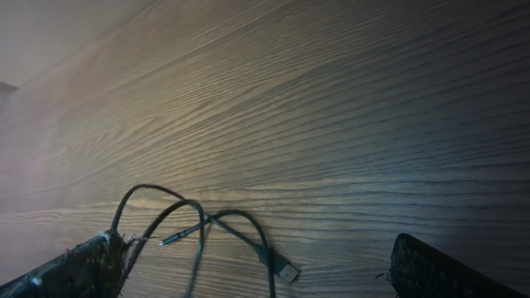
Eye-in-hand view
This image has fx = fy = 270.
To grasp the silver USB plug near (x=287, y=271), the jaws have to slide right.
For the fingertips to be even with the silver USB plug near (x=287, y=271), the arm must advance 10 centimetres.
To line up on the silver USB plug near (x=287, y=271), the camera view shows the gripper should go down.
